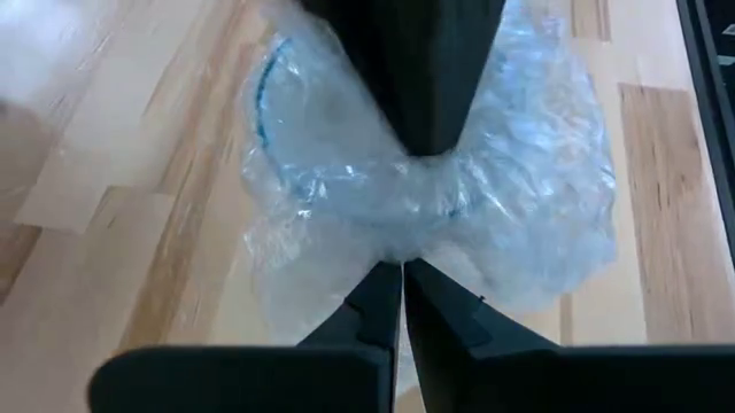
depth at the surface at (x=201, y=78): 0.251 m
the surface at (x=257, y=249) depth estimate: 0.205 m
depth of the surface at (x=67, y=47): 0.261 m
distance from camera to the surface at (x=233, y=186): 0.220 m
